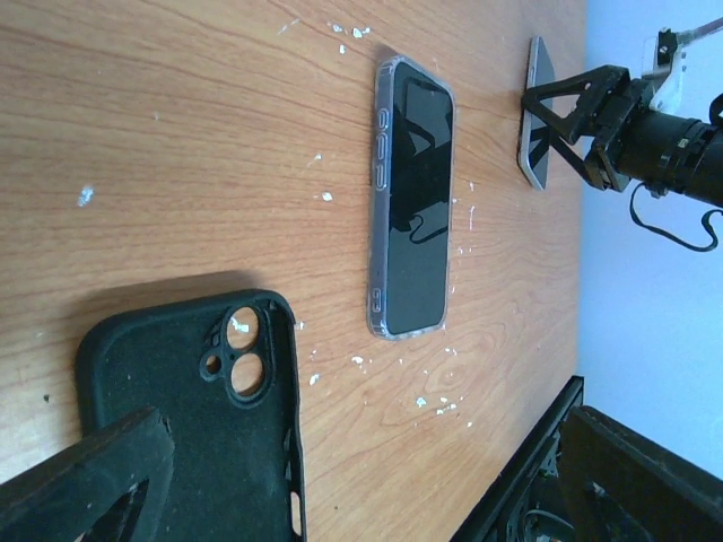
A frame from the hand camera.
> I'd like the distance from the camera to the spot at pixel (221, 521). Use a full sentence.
The range from the camera to the spot at pixel (221, 521) is 0.160 m.
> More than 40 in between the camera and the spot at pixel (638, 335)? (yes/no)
No
